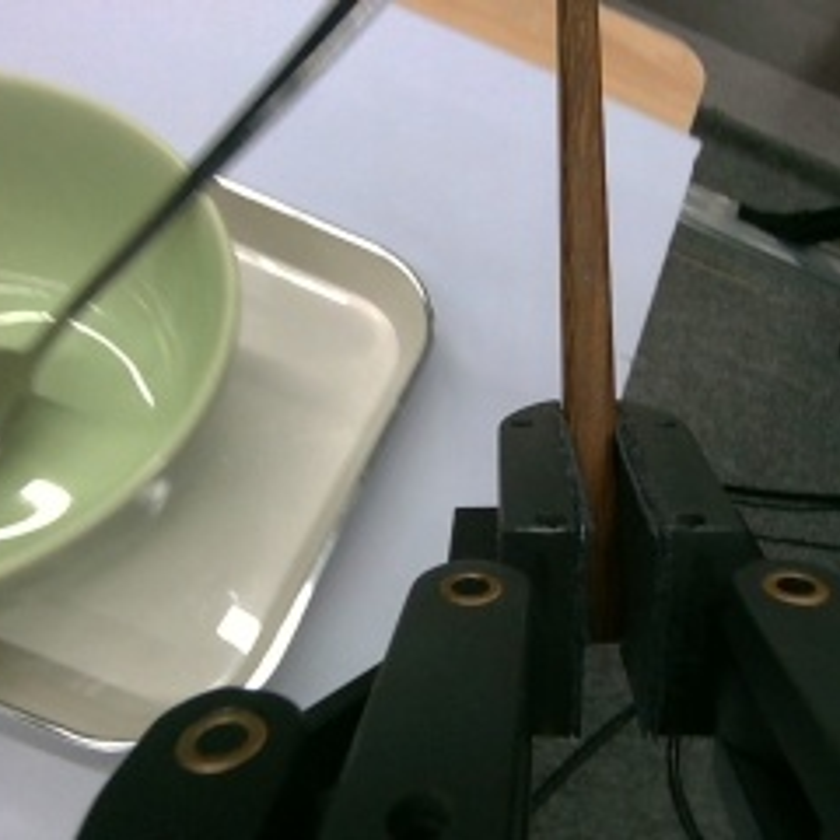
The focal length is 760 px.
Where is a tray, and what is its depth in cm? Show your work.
Position in the image: (159, 621)
Edge pixels: (0, 709), (392, 257)
Size in pixels = √((392 - 0)² + (709 - 257)²) = 598 px
True size ≈ 14.9 cm
Depth = focal length · true size / size in pixels = 760 · 14.9 / 598 = 18.9 cm
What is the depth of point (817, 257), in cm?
121.3
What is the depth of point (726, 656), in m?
0.08
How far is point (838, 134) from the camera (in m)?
1.38
